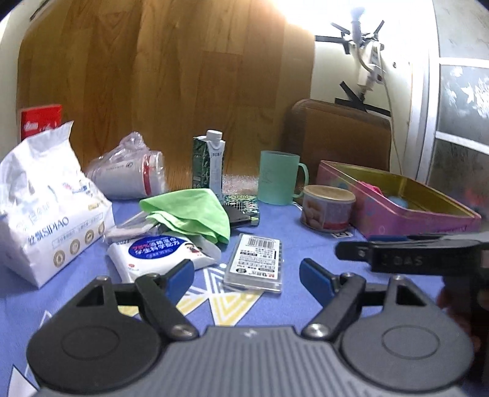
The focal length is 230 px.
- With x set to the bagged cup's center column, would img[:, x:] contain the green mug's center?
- yes
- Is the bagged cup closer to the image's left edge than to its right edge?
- yes
